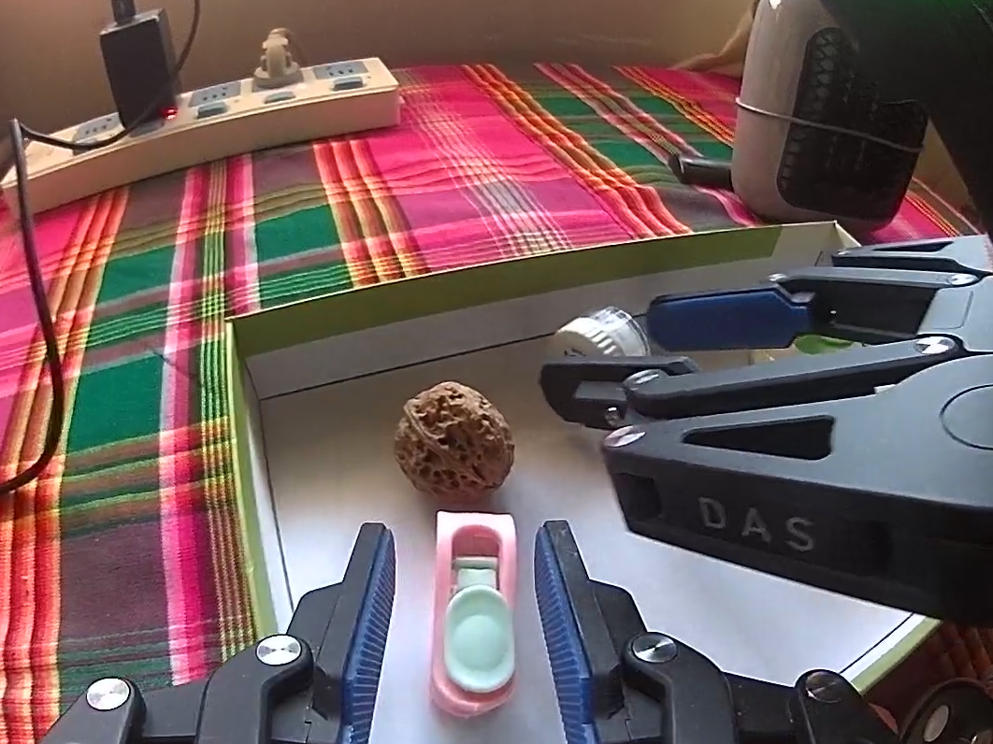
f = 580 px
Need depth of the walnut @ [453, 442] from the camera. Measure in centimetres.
Looks like 13.9 centimetres.
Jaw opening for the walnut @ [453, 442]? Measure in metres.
Somewhere near 0.028 metres.
